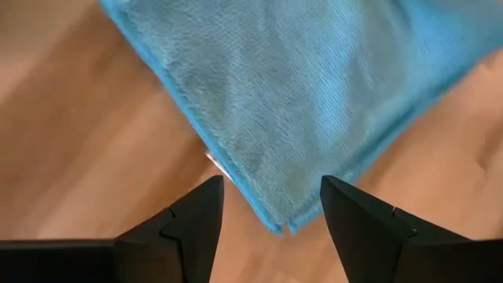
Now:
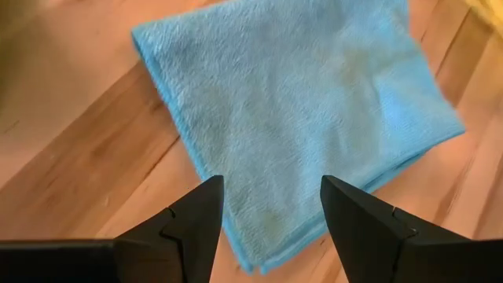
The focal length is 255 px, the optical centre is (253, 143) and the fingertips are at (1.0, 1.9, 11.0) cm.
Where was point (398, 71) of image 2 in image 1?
out of view
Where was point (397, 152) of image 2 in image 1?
[433, 73]
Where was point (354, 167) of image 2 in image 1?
[381, 102]
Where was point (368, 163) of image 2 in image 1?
[398, 94]
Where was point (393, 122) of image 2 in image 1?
[426, 36]
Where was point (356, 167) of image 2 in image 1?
[383, 102]
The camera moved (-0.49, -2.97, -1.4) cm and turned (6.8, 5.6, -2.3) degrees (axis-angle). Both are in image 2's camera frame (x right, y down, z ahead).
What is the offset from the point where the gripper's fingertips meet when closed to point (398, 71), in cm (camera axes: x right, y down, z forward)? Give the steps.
In image 1: out of view, so can't triangulate
Estimated depth ≈ 20.8 cm
Right of the camera ≈ 12.0 cm
Down from the camera ≈ -5.9 cm
From the fingertips = (right, down, depth) - fingertips = (12.0, -5.9, 20.8) - (1.0, 1.9, 11.0) = (11.0, -7.8, 9.8) cm
Between the fingers? no
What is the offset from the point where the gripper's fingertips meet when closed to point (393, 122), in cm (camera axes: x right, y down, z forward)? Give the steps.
In image 1: (426, 36)
Lens distortion: small
With the camera's turn undone = (426, 36) rotated by (-6.8, -5.6, 2.3) degrees = (389, 81)
Shift in y = 81 - 122 = -41 px
Pixels from centre = 81 - 143 = -62 px
Depth = (focal length * move down - pixels from centre * move ahead) / shift = (255 * (-2.97) - (-62) * (-1.4)) / (-41) = (-757.35 - 86.8) / (-41) = -844.15 / (-41) = 20.6 cm
Right of the camera = (x - centre x) * depth / focal length = (393 - 253) * 20.6 / 255 = 11.3 cm
Down from the camera = (y - centre y) * depth / focal length = (122 - 143) * 20.6 / 255 = -1.7 cm
From the fingertips = (right, down, depth) - fingertips = (11.3, -1.7, 20.6) - (1.0, 1.9, 11.0) = (10.3, -3.6, 9.6) cm
Between the fingers? no
